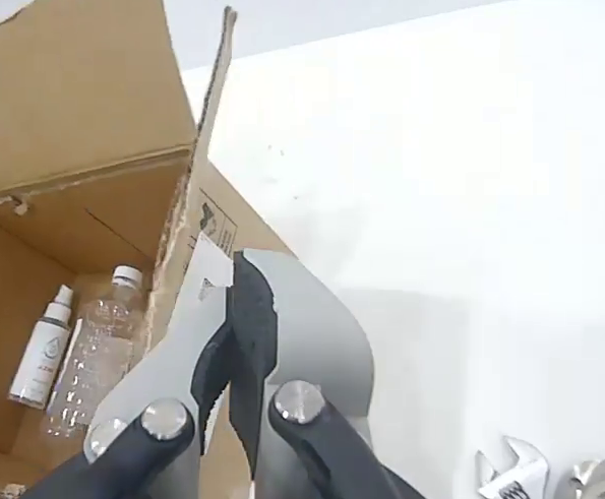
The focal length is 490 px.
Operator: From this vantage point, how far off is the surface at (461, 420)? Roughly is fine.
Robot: 0.32 m
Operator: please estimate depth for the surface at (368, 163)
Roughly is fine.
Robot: 0.46 m
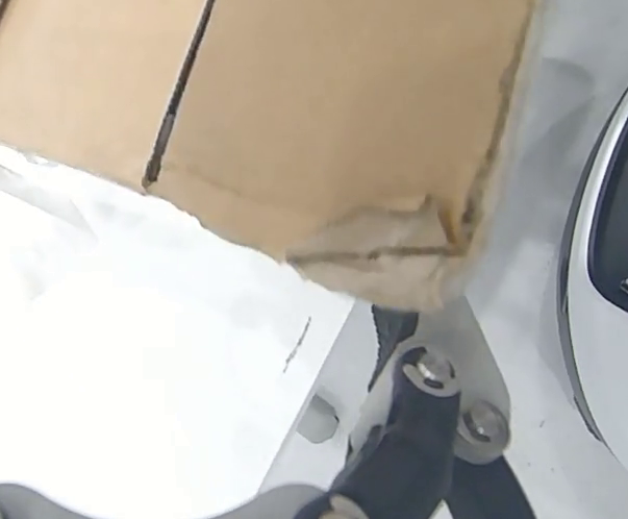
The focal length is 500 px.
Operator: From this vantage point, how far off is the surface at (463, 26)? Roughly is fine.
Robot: 0.13 m
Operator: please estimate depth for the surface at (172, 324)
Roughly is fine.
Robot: 0.34 m
